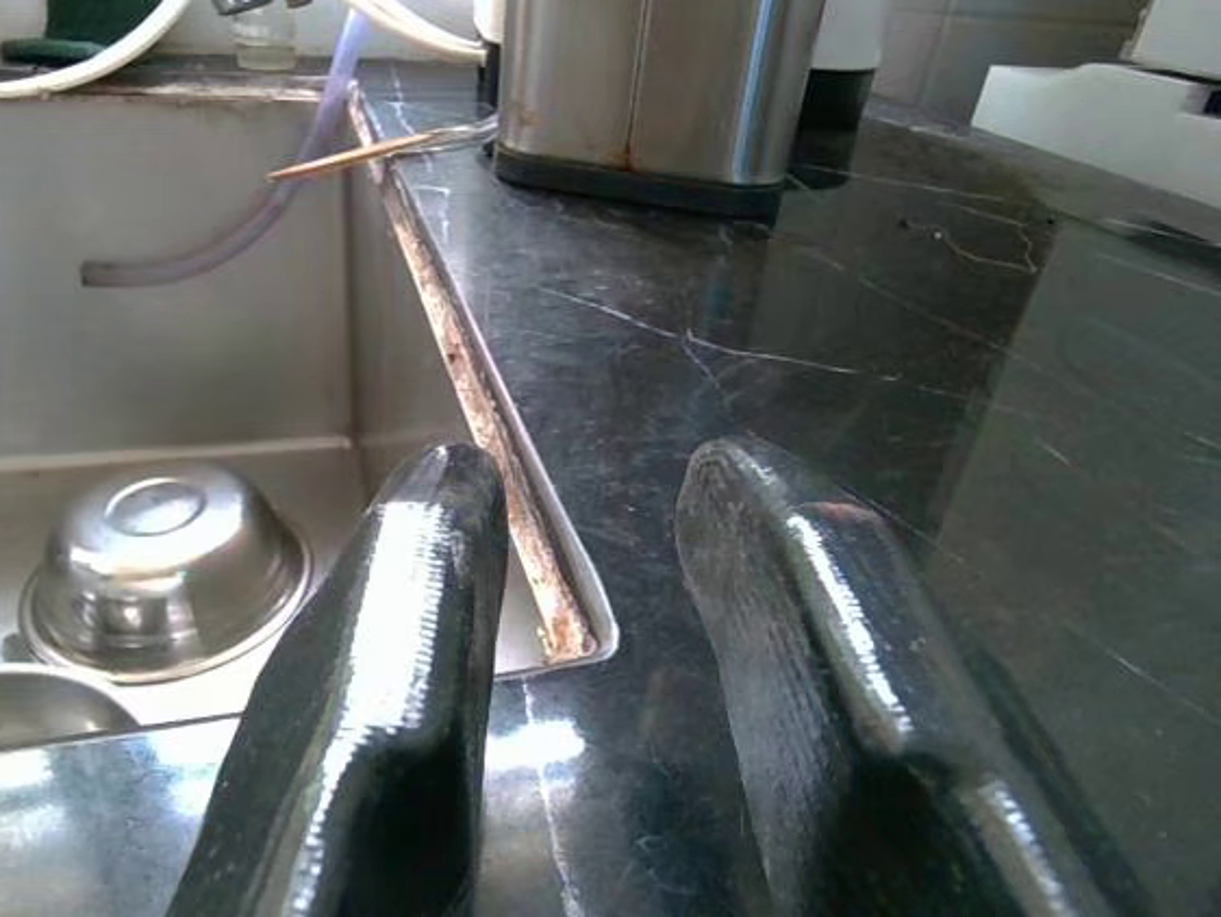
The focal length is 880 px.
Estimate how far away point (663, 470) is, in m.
0.164
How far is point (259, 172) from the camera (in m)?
0.487
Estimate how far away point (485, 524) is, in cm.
8.6
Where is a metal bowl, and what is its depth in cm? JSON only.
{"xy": [170, 568], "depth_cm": 43.6}
